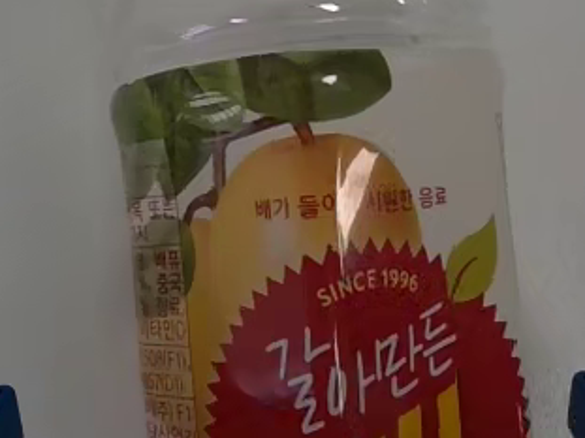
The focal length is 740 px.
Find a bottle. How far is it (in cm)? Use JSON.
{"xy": [305, 115], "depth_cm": 10.0}
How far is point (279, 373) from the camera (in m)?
0.10
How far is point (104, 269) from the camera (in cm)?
15.6
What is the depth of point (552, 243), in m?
0.16
